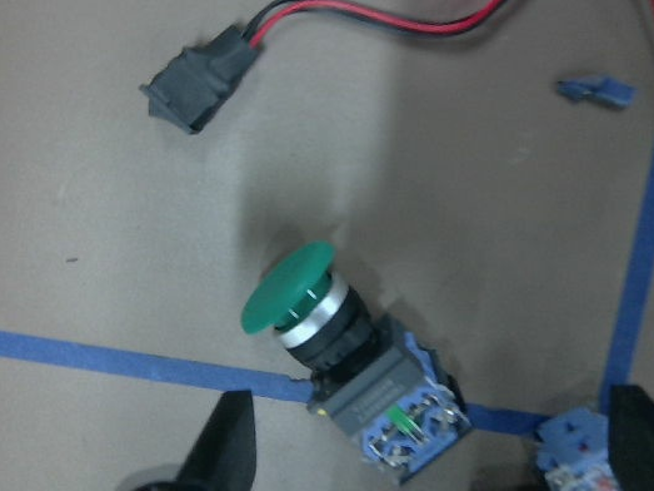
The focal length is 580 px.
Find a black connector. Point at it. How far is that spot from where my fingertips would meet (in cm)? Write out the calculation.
Where the fingertips would meet: at (426, 400), depth: about 16.0 cm
Black connector: at (200, 78), depth: about 18.3 cm
Ahead = object depth - fingertip depth = 18.3 - 16.0 = 2.3 cm
Right of the fingertips: about -6.9 cm
Down from the fingertips: about -9.4 cm
Distance = sqrt(ahead^2 + right^2 + down^2) = sqrt(2.3^2 + (-6.9)^2 + (-9.4)^2) = 11.9 cm
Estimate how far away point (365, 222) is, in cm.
20.8
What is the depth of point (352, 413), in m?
0.188
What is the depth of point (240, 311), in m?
0.212
